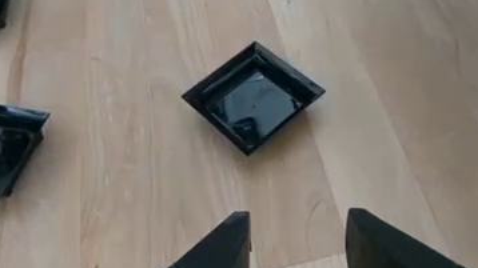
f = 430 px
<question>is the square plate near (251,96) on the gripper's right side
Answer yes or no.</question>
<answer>No.</answer>
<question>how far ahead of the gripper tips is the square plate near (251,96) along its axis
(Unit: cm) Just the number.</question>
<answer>17.2</answer>
